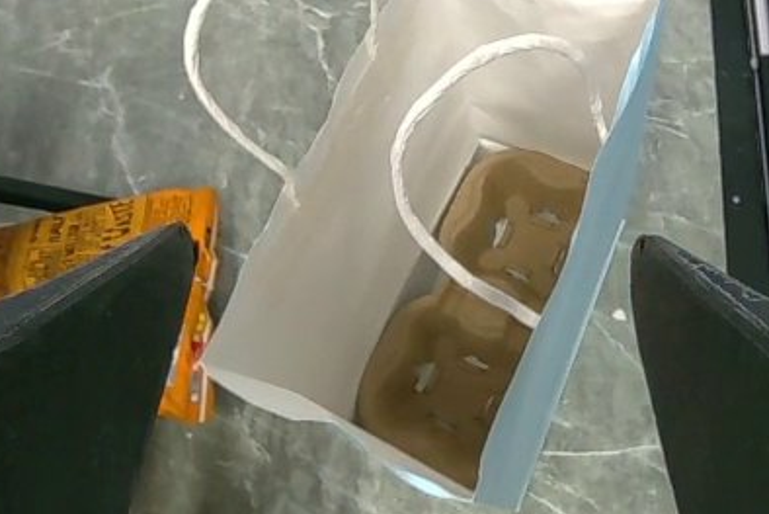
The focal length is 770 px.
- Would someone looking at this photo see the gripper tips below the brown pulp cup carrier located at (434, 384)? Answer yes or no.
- no
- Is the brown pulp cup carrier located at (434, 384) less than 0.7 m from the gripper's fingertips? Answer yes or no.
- yes
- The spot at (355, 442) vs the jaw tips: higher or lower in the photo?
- lower
